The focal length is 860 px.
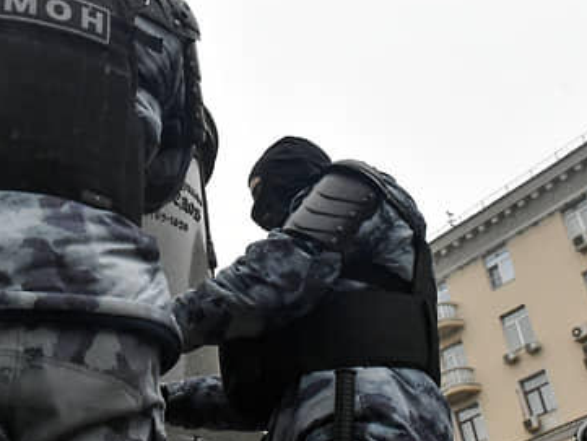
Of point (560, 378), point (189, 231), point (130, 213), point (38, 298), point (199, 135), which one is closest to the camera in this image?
point (38, 298)

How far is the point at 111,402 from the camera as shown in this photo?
166 cm

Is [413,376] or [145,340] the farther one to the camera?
[413,376]

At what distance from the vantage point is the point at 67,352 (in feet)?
5.40

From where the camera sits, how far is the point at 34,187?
1846mm

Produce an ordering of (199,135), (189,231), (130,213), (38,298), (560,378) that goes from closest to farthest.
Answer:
(38,298) < (130,213) < (199,135) < (189,231) < (560,378)

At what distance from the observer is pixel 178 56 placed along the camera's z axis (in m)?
2.49

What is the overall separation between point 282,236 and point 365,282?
383 millimetres

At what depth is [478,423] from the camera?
31.0m

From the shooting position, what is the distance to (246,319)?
252cm

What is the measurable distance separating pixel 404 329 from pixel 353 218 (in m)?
0.39

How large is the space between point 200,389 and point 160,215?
95.9 inches

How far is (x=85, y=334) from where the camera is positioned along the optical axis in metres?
1.68

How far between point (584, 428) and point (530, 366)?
25588mm

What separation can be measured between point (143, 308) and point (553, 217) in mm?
30747

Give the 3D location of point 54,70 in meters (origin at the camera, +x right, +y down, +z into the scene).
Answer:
(-0.56, -0.35, 1.99)

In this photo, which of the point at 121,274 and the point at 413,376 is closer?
the point at 121,274

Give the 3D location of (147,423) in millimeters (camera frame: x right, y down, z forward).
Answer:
(-299, 415, 1735)

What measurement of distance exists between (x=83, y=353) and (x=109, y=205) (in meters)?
0.40

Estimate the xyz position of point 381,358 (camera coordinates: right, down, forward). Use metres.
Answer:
(0.27, 0.43, 2.68)

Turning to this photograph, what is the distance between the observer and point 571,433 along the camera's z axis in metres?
27.0

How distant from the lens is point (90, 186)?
192 centimetres

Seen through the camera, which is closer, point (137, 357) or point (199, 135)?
point (137, 357)
